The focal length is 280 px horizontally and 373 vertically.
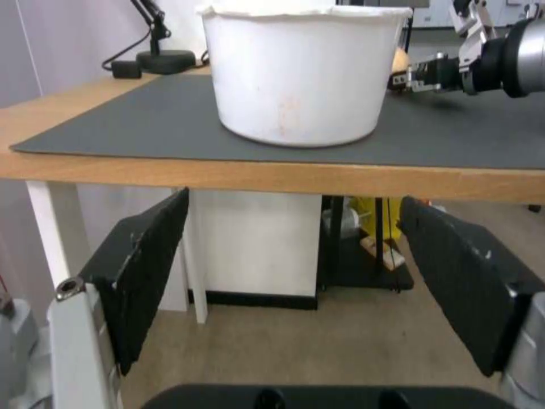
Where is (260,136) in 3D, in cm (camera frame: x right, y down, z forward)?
(-1.4, -5.2, 28.7)

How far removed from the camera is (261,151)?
0.949 feet

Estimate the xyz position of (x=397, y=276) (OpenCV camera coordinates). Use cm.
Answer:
(57.5, 25.3, 129.4)

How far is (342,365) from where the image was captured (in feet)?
3.42

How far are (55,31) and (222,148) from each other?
0.88 m

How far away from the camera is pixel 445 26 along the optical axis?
268.9cm

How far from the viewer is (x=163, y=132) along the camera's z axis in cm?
32.4

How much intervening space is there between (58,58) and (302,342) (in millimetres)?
1119

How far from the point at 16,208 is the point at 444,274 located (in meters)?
1.04

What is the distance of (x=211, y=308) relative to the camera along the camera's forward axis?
121.7 cm

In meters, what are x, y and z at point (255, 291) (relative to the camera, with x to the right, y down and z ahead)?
(-0.080, 0.284, 1.203)

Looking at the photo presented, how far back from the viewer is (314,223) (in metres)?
1.08

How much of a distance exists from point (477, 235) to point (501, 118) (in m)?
0.40

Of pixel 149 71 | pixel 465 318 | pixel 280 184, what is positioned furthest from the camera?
pixel 149 71

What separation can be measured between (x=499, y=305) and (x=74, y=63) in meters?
1.10

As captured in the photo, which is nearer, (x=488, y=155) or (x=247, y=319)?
(x=488, y=155)

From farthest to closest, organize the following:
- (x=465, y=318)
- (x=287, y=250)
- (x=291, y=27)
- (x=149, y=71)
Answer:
(x=287, y=250) → (x=149, y=71) → (x=291, y=27) → (x=465, y=318)

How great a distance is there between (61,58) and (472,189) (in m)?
1.09

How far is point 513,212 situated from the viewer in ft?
5.91

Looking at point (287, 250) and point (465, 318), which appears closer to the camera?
point (465, 318)

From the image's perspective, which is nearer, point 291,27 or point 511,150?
point 291,27

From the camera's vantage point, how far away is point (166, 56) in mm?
681

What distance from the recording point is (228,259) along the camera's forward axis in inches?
45.40
